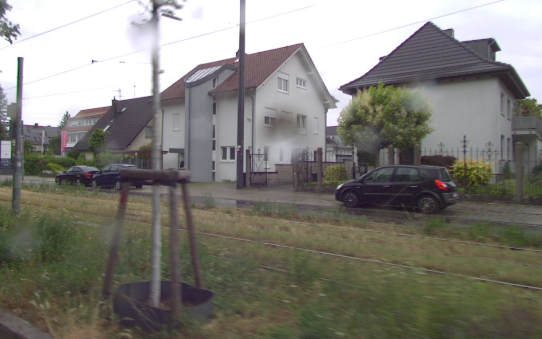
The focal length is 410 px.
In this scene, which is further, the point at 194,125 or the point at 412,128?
the point at 194,125

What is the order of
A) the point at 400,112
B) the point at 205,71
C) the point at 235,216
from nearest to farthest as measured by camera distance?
the point at 235,216 < the point at 400,112 < the point at 205,71

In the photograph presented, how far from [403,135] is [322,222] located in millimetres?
12051

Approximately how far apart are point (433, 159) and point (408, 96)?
3.67 metres

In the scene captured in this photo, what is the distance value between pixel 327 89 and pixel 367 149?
12273 mm

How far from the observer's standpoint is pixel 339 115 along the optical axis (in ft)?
76.8

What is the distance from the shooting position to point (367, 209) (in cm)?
1562

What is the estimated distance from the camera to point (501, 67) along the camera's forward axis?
23473mm

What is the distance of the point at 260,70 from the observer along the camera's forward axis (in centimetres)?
3165

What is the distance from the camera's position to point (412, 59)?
27424 mm

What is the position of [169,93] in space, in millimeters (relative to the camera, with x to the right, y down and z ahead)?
(-9110, -6620, 35490)

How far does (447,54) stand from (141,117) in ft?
95.1

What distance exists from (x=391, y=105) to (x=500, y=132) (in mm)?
7879

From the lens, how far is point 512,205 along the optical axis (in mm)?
16570

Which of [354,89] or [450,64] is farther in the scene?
[354,89]

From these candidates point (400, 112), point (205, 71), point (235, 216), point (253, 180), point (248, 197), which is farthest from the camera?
point (205, 71)

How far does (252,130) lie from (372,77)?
8.94m

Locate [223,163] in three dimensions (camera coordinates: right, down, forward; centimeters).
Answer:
(-373, -40, 3157)

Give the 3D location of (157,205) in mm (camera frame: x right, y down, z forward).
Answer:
(-4080, 1273, 14316)

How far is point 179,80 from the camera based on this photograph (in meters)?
38.4

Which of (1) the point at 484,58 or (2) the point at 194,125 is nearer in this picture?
(1) the point at 484,58

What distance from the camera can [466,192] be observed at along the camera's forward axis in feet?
58.6

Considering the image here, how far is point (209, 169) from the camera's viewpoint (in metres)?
31.3
